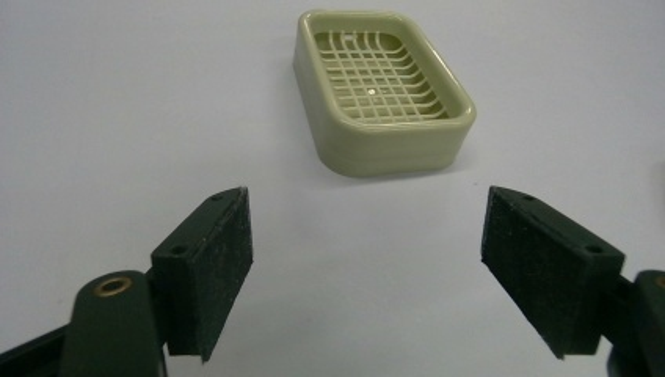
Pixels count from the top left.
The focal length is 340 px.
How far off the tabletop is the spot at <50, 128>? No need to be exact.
It's 0.00 m up.

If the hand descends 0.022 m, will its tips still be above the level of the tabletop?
Yes.

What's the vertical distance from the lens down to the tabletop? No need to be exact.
It's 0.14 m up.

